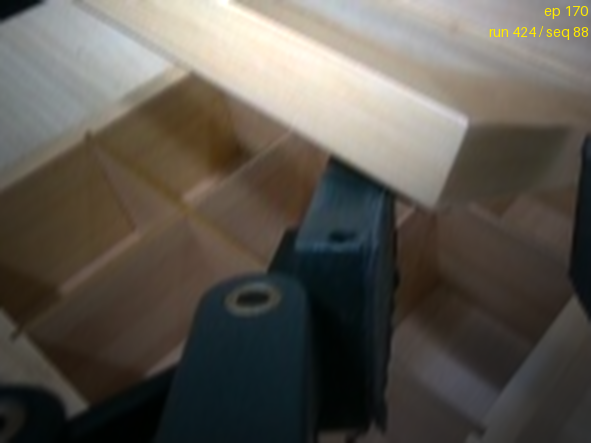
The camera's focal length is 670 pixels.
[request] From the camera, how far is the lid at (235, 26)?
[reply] 10.4 centimeters.
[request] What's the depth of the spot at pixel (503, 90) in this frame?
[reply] 10.9 centimeters.
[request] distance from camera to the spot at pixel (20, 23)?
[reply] 51.9 centimeters.
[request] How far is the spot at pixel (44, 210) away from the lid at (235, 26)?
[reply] 23.0 centimeters.
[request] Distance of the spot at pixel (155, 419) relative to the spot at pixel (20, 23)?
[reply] 51.1 centimeters.
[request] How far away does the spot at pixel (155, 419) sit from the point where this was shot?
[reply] 7.1 centimeters.
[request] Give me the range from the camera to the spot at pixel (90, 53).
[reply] 48.1 centimeters.
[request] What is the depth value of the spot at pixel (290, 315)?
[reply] 7.0 centimeters.
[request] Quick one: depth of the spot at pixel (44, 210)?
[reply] 31.2 centimeters.
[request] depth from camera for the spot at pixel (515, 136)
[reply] 9.1 centimeters.
